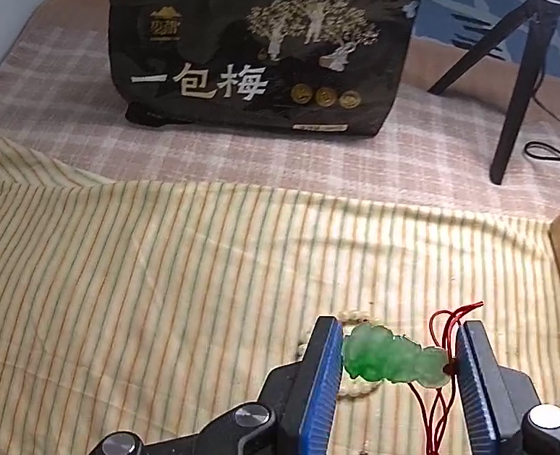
The actual distance between the spot at pixel (29, 347) and the spot at pixel (313, 126) is close to 27.9cm.
Along the camera's viewing axis, the spot at pixel (375, 103) is 34.8cm out.
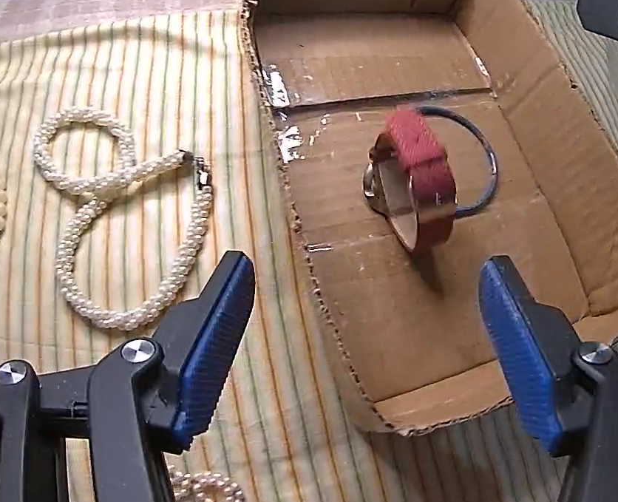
The actual distance between the spot at pixel (14, 182) and the spot at pixel (99, 143) is close to 5.5cm.
Along the camera's viewing axis, the spot at pixel (420, 313) is 21.8cm out.
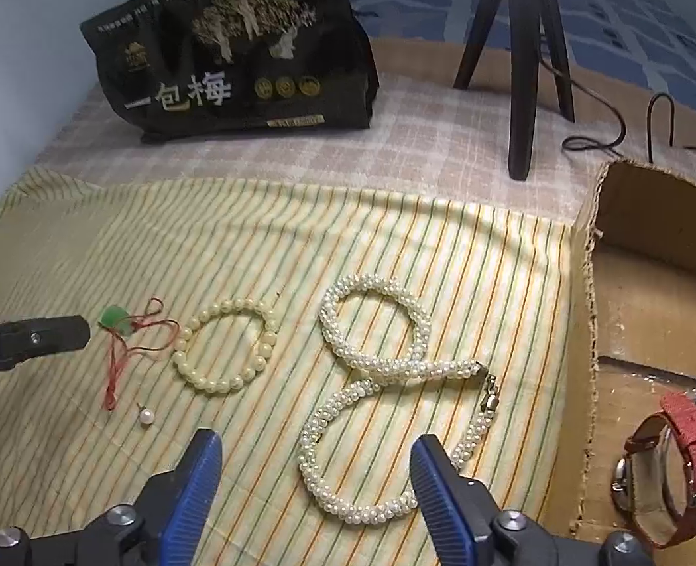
The actual distance between the spot at pixel (233, 227) and the spot at pixel (641, 210) is close to 25.4cm.
Along the camera's viewing axis, the spot at pixel (115, 81) is 29.3cm out.
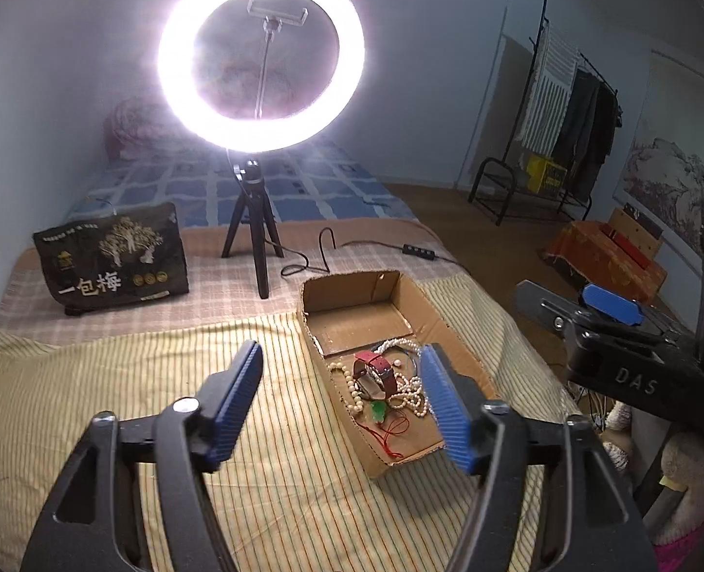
The actual distance between the spot at pixel (432, 150) and the spot at pixel (197, 278) is close to 190.9cm.
Along the camera's viewing axis, the spot at pixel (432, 150) is 189.7cm out.
